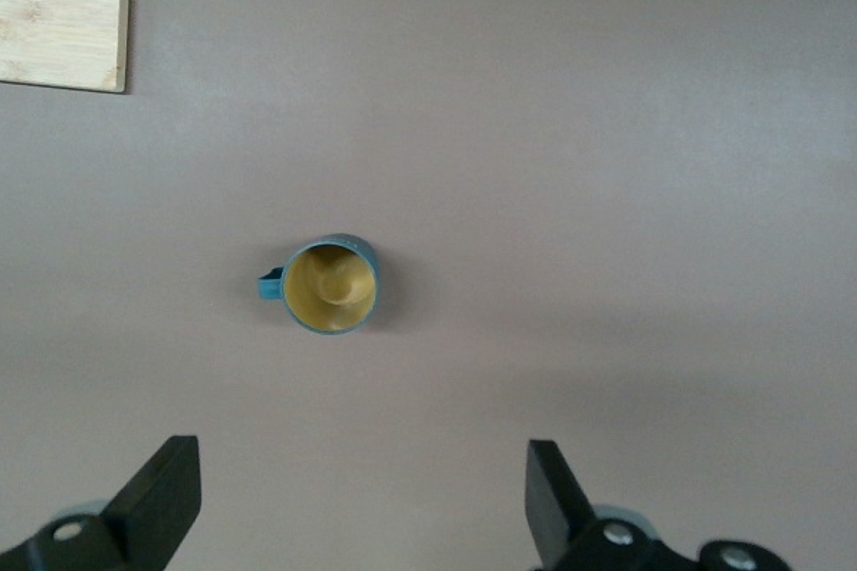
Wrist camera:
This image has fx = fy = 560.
> If this image is rotated 90 degrees counterclockwise, would the cup @ (327, 285) end up below or above the gripper?
below
> Should a rope on the handle @ (269, 282) be pulled leftwards to centre it in the frame?
no
